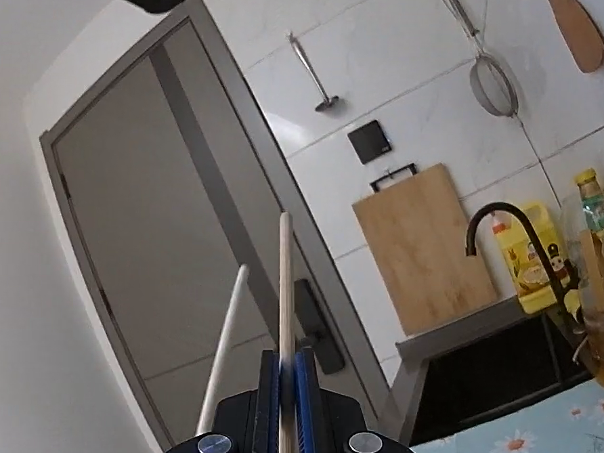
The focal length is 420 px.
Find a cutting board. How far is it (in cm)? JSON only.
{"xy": [412, 223], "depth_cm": 98.3}
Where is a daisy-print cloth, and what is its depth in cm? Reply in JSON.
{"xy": [563, 430], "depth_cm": 38.9}
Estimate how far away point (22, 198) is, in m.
1.438
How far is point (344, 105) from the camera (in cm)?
103.1
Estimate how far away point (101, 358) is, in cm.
148.5
